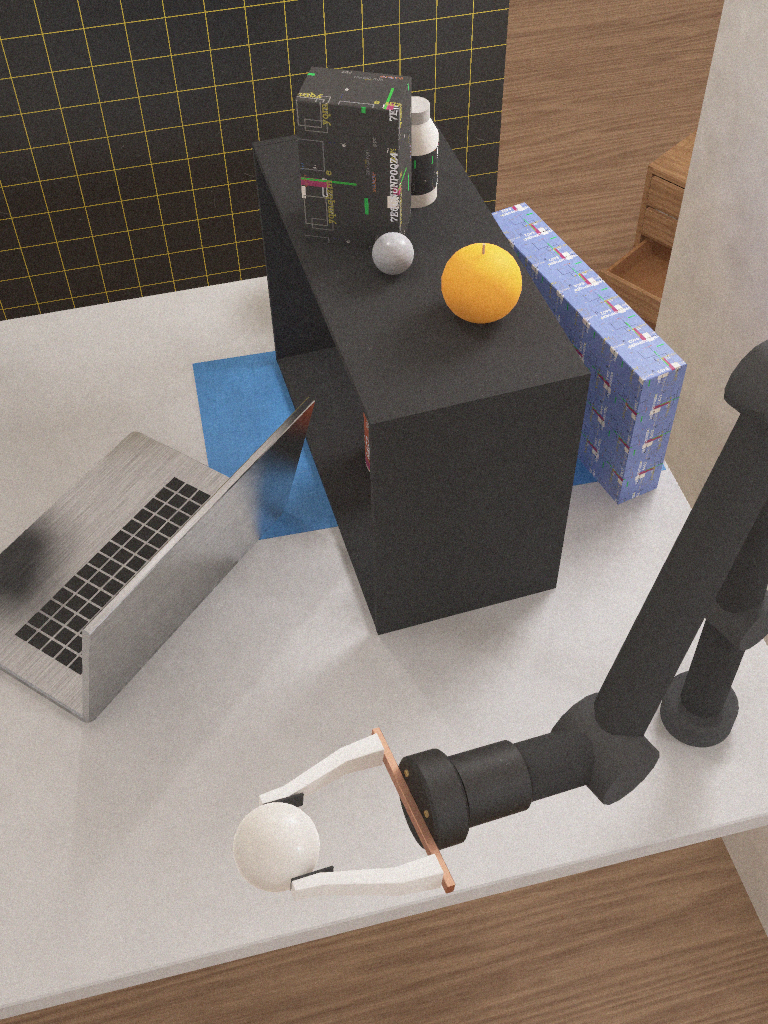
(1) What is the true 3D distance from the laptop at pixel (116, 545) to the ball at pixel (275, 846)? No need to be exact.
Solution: 0.64 metres
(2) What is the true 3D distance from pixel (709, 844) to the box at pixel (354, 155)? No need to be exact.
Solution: 1.48 metres
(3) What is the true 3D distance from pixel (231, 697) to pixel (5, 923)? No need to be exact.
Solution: 0.30 metres
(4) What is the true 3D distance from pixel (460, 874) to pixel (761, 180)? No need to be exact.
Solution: 0.96 metres
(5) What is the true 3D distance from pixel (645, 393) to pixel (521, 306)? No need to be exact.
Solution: 0.20 metres
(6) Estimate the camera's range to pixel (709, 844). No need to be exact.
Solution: 2.08 metres
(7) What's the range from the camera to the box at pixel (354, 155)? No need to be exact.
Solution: 1.09 metres
